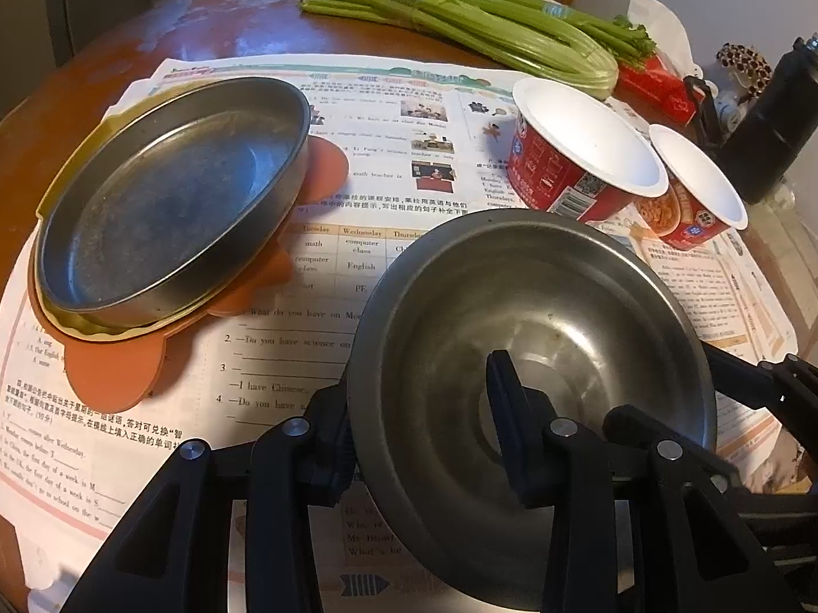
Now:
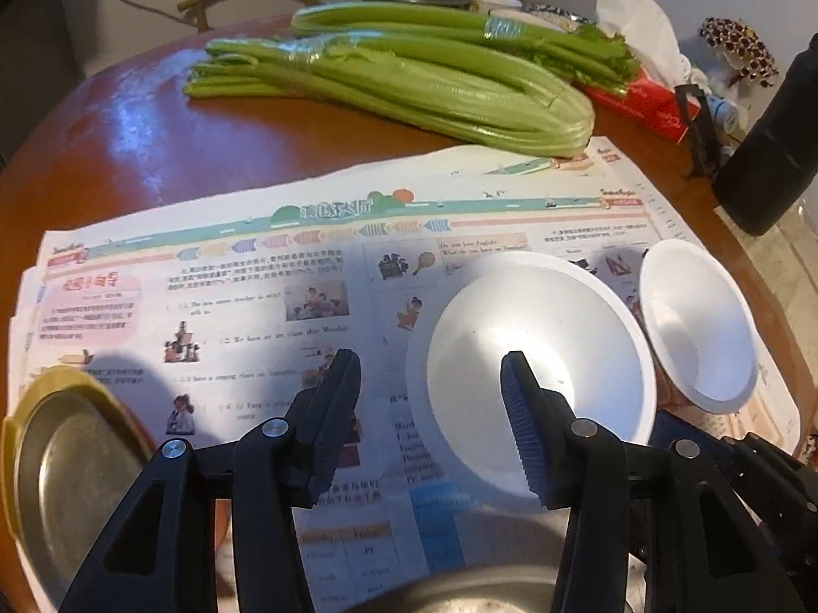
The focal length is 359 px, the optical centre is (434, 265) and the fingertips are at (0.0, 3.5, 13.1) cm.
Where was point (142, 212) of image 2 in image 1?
[271, 55]
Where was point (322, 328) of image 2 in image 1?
[428, 123]
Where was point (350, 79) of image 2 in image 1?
[447, 15]
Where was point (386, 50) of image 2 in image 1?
[473, 4]
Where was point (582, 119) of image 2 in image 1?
[610, 70]
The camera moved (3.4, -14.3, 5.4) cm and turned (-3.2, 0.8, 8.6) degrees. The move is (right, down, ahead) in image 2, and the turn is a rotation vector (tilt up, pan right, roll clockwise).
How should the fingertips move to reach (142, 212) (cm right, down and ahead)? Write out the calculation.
Match in image 1: (271, 55)
Lens distortion: too large to triangulate
Estimated depth ~ 19.8 cm
Right of the camera ~ -21.6 cm
Down from the camera ~ -4.0 cm
Offset = (right, down, depth) - fingertips = (-21.6, -4.0, 19.8) - (0.0, 3.5, 13.1) = (-21.6, -7.5, 6.7) cm
Is that point where the fingertips would close? no
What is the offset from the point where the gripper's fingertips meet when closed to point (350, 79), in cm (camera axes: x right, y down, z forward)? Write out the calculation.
Match in image 1: (447, 15)
Lens distortion: too large to triangulate
Estimated depth ~ 25.7 cm
Right of the camera ~ -6.8 cm
Down from the camera ~ -15.1 cm
Offset = (right, down, depth) - fingertips = (-6.8, -15.1, 25.7) - (0.0, 3.5, 13.1) = (-6.8, -18.6, 12.6) cm
Is that point where the fingertips would close? no
